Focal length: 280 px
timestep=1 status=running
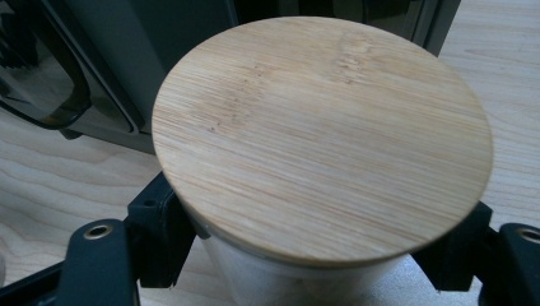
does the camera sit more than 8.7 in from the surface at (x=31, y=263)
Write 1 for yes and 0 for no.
0
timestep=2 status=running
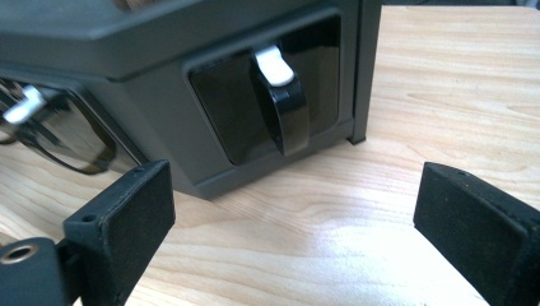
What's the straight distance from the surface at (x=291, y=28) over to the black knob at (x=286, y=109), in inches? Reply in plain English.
approx 1.6 in
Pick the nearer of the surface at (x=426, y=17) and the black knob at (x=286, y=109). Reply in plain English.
The black knob at (x=286, y=109) is in front.
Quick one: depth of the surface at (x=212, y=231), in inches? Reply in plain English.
Roughly 7.9 in.
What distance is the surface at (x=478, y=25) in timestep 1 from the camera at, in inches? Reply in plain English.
Roughly 8.7 in from the viewpoint.
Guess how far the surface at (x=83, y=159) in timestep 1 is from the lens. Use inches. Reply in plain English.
The depth is 6.9 in.
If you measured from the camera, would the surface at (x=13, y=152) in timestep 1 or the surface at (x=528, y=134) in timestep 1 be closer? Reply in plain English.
The nearer one is the surface at (x=528, y=134) in timestep 1.
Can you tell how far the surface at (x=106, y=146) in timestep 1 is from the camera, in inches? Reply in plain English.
7.2 in or so.
